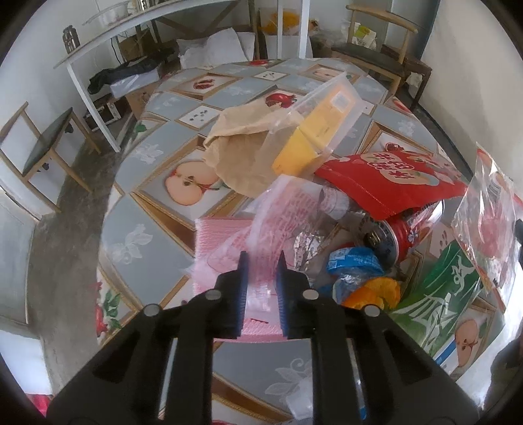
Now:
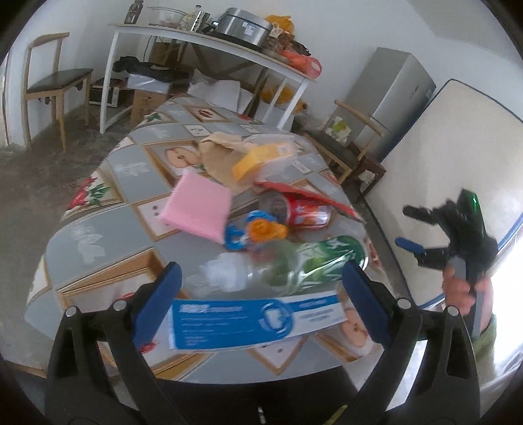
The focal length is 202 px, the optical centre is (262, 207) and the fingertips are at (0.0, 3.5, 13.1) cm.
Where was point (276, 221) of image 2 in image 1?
[380, 268]
